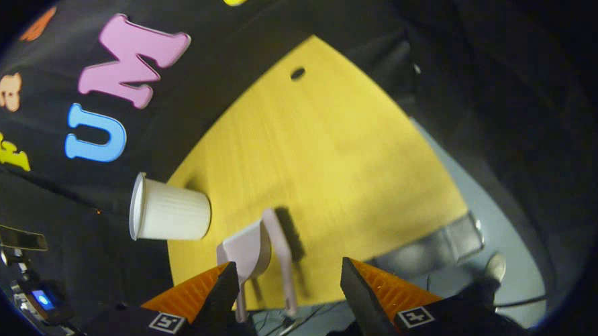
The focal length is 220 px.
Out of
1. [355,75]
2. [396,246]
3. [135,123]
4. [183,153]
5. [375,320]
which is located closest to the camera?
[375,320]

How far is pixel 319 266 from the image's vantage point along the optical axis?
14.89 inches

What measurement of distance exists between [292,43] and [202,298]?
0.783 m

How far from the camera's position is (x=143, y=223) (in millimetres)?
480

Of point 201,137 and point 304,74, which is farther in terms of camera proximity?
point 201,137

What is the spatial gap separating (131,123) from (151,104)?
13.9 centimetres

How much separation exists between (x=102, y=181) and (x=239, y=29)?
44.96 inches

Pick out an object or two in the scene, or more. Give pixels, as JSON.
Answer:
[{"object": "dustpan", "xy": [247, 251]}]

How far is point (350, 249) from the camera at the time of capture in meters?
0.353

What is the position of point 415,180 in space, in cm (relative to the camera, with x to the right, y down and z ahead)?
(19.4, 2.1, 32.0)

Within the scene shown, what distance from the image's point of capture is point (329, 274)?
1.182 ft

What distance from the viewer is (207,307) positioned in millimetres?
77

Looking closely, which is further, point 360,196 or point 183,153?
point 183,153

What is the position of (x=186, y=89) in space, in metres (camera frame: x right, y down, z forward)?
(-0.397, -0.331, 0.655)

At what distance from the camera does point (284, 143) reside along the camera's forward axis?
53.9 cm

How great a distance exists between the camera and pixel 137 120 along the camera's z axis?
668mm

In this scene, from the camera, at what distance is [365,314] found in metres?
0.083

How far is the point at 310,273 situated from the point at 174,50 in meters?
0.797
